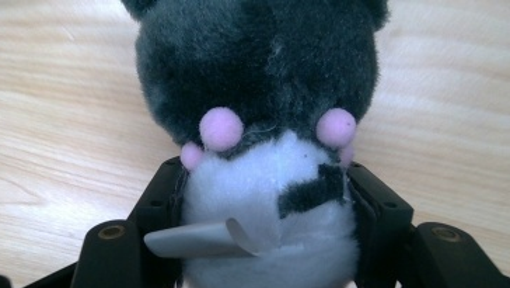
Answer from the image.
physical length of the grey tag at pixel (x=201, y=239) (millimetres) = 24
